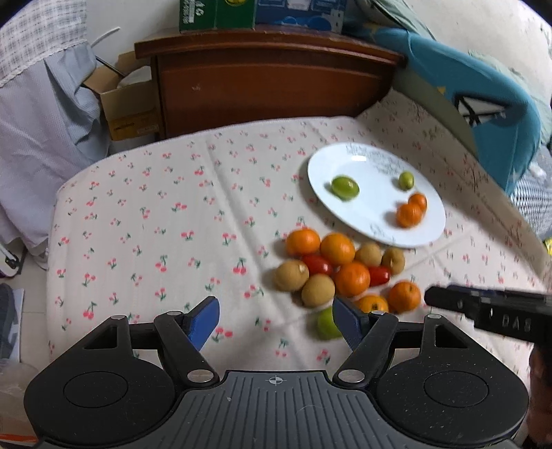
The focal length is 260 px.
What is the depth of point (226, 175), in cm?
31.6
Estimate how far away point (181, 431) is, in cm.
3.9
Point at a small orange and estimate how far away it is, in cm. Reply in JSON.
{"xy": [303, 242], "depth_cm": 23.5}
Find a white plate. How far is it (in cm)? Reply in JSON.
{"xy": [374, 169], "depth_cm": 36.3}
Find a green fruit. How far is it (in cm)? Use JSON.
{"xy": [344, 186], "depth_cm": 29.2}
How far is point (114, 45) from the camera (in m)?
0.490
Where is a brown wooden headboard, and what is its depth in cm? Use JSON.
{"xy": [213, 78], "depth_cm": 35.5}
